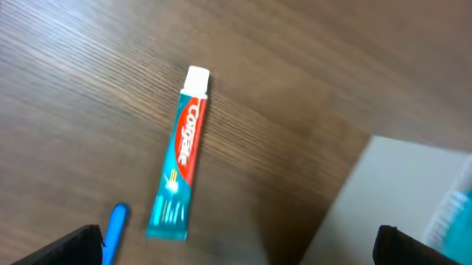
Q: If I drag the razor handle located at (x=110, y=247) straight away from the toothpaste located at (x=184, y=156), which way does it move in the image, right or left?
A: left
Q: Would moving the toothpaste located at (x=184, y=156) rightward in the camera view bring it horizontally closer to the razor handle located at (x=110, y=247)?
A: no
